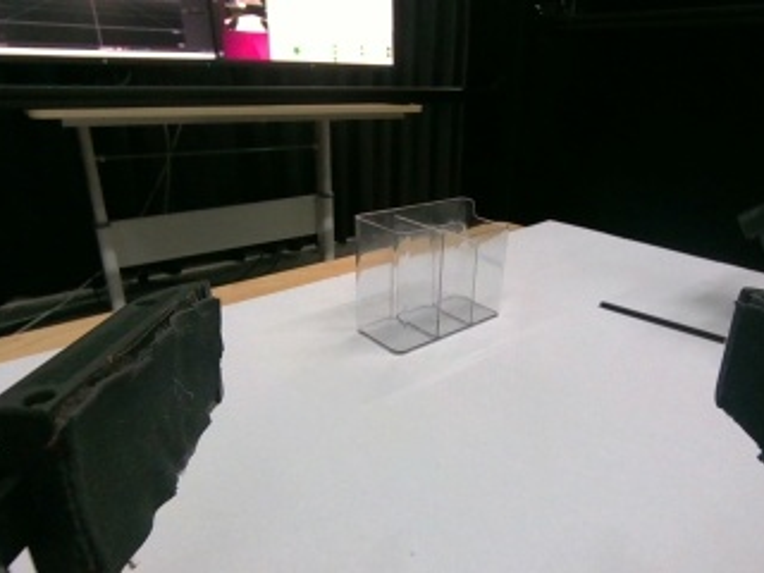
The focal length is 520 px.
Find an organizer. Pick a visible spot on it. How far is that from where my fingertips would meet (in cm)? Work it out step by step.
Where the fingertips would meet: at (464, 321), depth ≈ 11.4 cm
Organizer: at (433, 249), depth ≈ 40.6 cm
Forward = object depth - fingertip depth = 40.6 - 11.4 = 29.2 cm
Right of the fingertips ≈ 0.1 cm
Down from the fingertips ≈ -3.7 cm
Total distance = √(forward² + right² + down²) = √(29.2² + 0.1² + (-3.7)²) = 29.4 cm
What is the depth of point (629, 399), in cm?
36.7
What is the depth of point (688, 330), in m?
0.475
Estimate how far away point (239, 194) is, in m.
2.203
